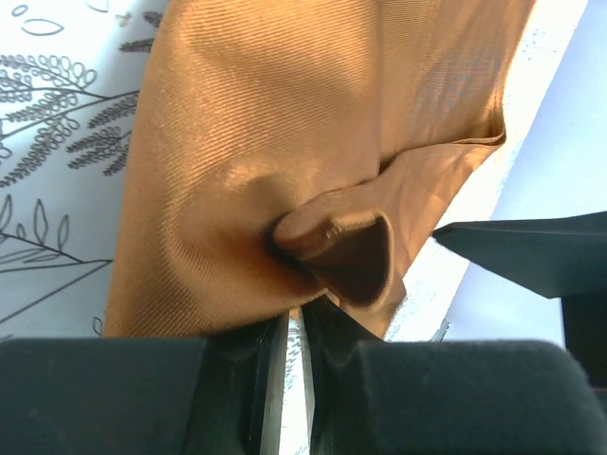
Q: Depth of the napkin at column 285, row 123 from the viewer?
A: 10.2 centimetres.
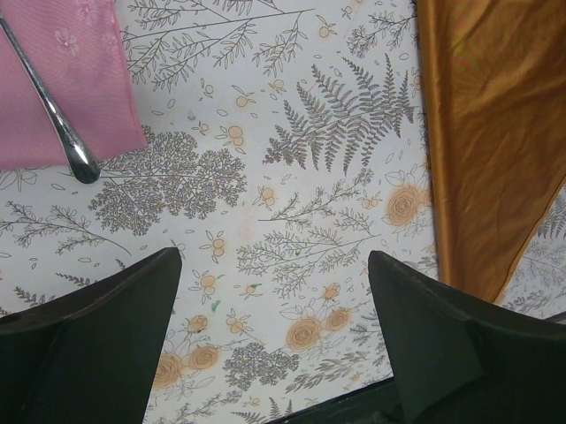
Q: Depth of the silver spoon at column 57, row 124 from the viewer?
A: 22.8 centimetres.
